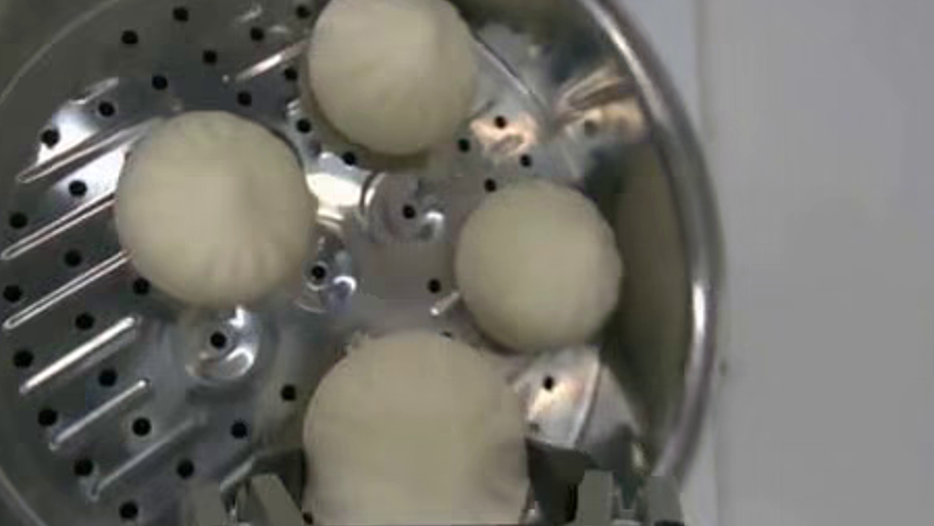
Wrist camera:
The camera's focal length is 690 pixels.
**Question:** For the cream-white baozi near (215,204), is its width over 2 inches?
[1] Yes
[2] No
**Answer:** 1

